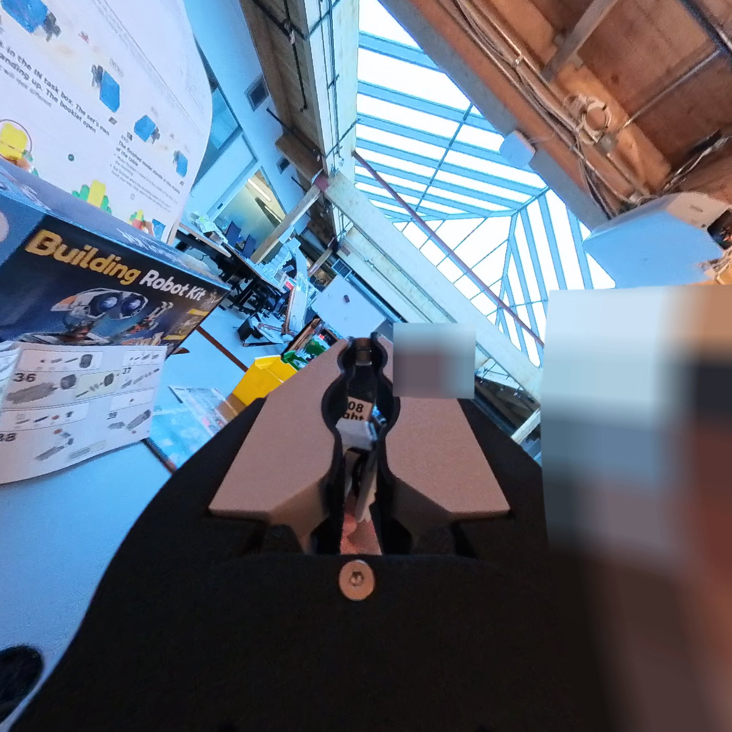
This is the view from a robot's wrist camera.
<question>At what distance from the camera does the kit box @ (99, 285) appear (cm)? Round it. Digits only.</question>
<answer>26</answer>
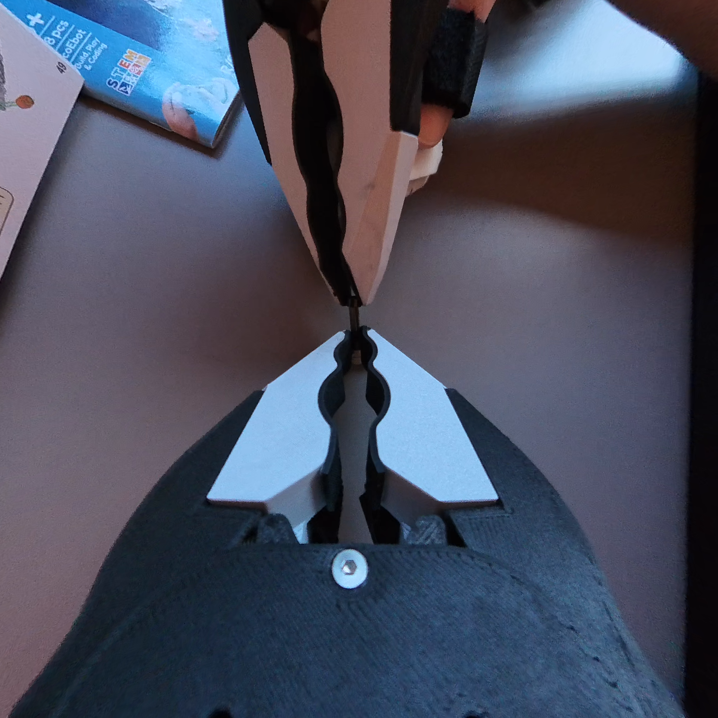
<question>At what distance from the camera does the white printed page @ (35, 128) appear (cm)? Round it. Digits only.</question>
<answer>14</answer>
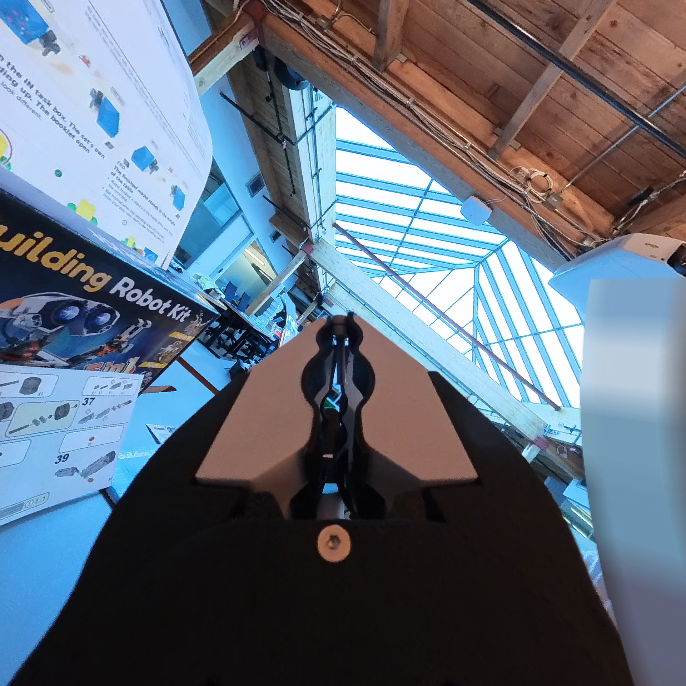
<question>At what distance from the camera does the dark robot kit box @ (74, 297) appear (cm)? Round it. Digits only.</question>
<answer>21</answer>
